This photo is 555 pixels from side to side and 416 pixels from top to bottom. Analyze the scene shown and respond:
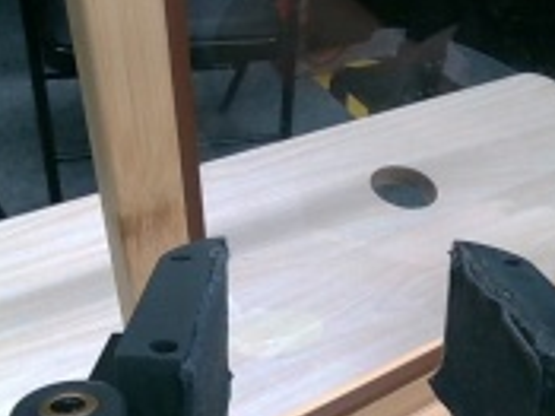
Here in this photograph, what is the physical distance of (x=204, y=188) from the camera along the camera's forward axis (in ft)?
0.636

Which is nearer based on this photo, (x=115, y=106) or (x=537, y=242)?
(x=115, y=106)

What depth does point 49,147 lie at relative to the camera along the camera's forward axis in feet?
3.824

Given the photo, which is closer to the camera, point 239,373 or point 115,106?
point 115,106

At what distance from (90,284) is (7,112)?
131.1 cm

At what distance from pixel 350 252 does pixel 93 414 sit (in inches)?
7.00

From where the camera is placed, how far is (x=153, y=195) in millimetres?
180

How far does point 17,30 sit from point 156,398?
1.976 meters

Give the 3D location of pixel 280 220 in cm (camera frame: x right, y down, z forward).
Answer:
(0.1, 0.4, 21.6)

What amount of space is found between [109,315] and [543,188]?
0.779 feet

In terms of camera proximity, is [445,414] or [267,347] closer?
[267,347]

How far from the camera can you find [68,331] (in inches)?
14.66

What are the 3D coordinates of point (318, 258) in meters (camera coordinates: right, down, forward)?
(0.014, 0.017, 0.231)

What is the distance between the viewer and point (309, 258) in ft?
0.749

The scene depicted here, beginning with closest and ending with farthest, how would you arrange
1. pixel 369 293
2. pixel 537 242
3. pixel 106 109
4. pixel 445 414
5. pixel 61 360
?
pixel 106 109 < pixel 369 293 < pixel 445 414 < pixel 537 242 < pixel 61 360

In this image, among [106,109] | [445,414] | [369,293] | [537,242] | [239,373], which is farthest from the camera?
[537,242]

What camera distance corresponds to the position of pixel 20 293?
1.277 ft

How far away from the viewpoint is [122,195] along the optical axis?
0.578ft

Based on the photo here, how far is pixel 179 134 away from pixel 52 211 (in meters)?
0.293

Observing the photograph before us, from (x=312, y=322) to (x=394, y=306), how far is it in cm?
4.0

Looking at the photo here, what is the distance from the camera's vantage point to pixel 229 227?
0.204m

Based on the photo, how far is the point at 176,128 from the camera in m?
0.176

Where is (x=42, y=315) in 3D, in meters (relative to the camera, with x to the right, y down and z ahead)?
(-0.130, 0.060, 0.379)
